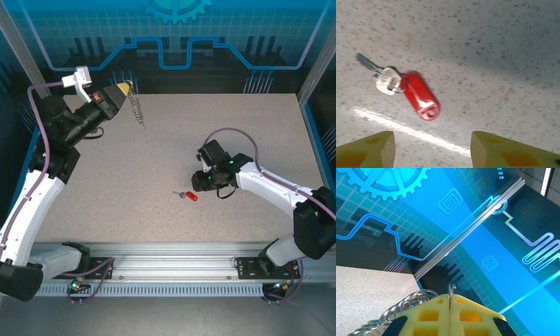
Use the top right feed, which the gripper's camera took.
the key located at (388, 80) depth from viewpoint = 18.7 centimetres
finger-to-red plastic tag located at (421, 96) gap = 8.7 centimetres
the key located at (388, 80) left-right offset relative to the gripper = Left by 4.1 centimetres
